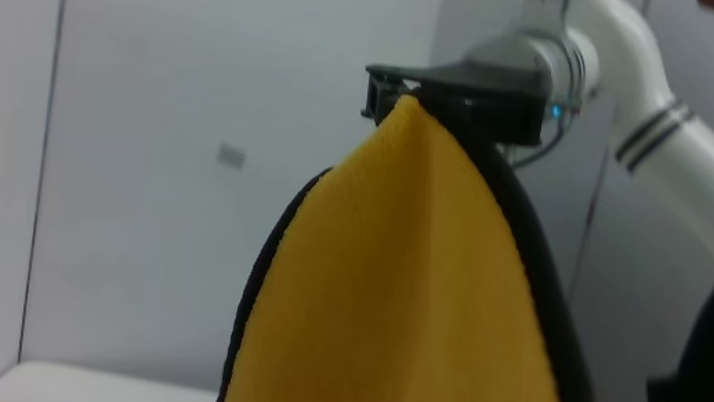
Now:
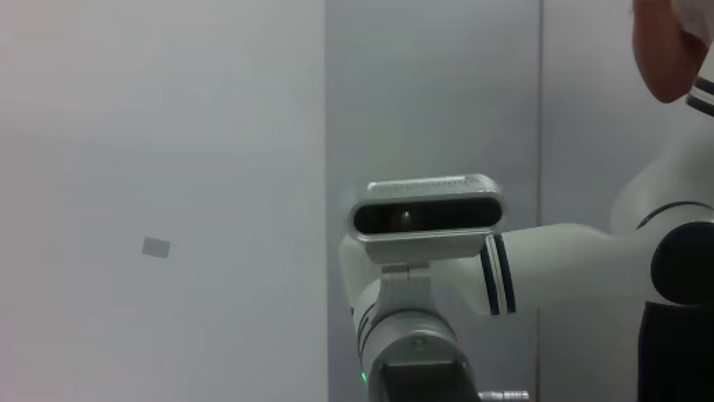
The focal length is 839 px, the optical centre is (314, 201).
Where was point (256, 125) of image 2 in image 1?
[358, 46]
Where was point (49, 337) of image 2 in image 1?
[108, 227]
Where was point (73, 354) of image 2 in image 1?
[130, 248]
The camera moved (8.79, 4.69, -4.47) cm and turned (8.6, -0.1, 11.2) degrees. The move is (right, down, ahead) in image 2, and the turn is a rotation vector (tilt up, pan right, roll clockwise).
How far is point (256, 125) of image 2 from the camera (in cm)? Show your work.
Match in image 1: (358, 46)
Lens distortion: small
Corrected for the turn = (358, 46) rotated by (-8.6, 0.1, -11.2) degrees = (340, 167)
Parallax in x = 340 - 256 = 84 px
Pixels from centre = 340 - 314 = 26 px
Depth = (focal length * move right - pixels from centre * move ahead) / parallax = (839 * 8.79 - 26 * (-4.47)) / 84 = (7374.81 - (-116.22)) / 84 = 7491.03 / 84 = 89.2 cm
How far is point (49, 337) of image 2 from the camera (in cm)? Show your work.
Match in image 1: (108, 227)
Lens distortion: small
Corrected for the turn = (108, 227) rotated by (-8.6, 0.1, -11.2) degrees = (127, 394)
Parallax in x = 127 - 49 = 78 px
Pixels from centre = 127 - 314 = -187 px
Depth = (focal length * move right - pixels from centre * move ahead) / parallax = (839 * 8.79 - (-187) * (-4.47)) / 78 = (7374.81 - 835.89) / 78 = 6538.92 / 78 = 83.8 cm
